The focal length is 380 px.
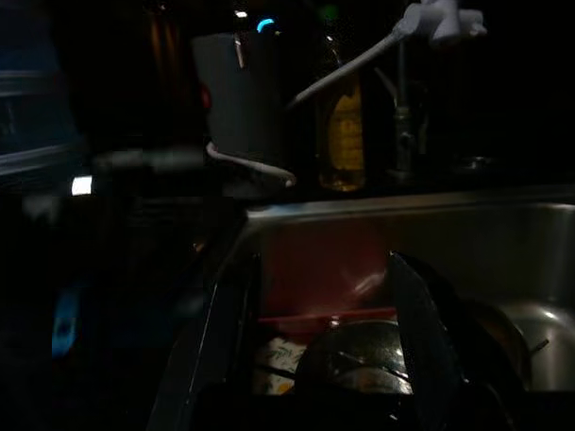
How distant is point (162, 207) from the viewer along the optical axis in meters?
0.588

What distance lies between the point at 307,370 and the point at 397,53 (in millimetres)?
440

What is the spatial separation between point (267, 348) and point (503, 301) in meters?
0.343

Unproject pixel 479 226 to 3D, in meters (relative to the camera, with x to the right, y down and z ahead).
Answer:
(0.267, 0.015, 0.531)

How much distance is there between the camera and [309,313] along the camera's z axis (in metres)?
0.578

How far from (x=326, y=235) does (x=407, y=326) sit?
0.458m

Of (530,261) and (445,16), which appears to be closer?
(445,16)

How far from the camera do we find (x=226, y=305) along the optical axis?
0.082 m

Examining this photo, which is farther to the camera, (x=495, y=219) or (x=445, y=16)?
(x=495, y=219)

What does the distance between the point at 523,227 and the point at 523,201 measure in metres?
0.035

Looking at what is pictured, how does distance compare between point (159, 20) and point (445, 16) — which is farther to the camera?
point (159, 20)

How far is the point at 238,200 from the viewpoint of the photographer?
1.921 feet

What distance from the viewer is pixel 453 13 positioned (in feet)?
1.215

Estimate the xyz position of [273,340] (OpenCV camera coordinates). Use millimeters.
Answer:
(-18, 157, 489)

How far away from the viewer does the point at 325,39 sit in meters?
0.518

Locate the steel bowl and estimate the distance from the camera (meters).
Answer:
[356,368], 0.384 meters

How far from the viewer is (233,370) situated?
6.9 cm

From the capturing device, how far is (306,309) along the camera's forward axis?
0.576 metres
